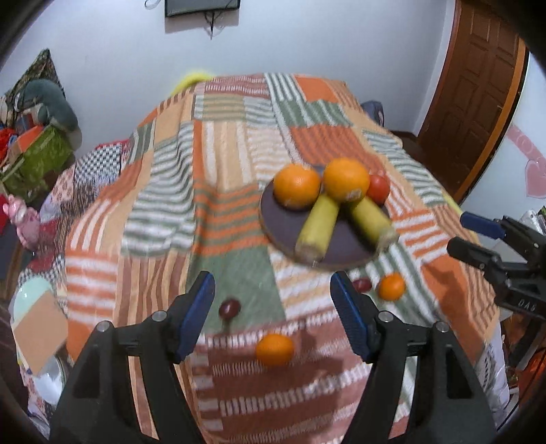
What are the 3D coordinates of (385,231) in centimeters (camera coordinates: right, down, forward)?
(13.3, 1.3, 22.5)

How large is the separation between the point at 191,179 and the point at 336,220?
0.729 ft

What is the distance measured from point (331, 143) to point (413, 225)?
24.7 cm

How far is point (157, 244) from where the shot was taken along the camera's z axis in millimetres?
252

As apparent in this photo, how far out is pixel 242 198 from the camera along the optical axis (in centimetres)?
31.4

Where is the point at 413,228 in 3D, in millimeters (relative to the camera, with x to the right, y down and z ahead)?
(225, 13, 284)

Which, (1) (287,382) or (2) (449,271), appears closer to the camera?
(1) (287,382)

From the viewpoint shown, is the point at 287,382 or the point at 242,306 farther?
the point at 242,306

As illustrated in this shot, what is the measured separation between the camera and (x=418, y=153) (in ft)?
5.571

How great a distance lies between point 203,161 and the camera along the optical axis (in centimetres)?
32.9

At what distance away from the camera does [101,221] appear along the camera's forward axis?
0.227m

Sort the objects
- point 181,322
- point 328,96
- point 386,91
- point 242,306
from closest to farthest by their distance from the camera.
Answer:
point 181,322 → point 242,306 → point 328,96 → point 386,91

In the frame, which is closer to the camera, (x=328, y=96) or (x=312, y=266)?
(x=312, y=266)

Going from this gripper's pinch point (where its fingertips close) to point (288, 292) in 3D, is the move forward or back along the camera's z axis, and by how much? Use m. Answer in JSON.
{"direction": "forward", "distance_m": 0.097}

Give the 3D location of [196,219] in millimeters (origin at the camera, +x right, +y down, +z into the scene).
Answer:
(-100, -2, 260)

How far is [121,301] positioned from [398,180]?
0.496m

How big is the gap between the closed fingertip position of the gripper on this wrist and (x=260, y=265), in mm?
120

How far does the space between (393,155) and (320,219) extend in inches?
12.72

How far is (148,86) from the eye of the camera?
887mm

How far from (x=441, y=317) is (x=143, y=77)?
1.508 m

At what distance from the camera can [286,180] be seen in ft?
0.898

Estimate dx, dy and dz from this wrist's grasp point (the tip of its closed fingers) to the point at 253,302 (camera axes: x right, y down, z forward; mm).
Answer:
(-22, 55, 87)

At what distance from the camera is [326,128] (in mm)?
455

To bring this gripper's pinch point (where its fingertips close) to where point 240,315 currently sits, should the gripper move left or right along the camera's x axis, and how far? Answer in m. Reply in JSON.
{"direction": "left", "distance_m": 0.036}

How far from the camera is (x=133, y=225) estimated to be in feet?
0.808

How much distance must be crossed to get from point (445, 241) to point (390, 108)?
180.9 cm

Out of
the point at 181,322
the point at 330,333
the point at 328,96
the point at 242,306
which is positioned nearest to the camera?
the point at 181,322
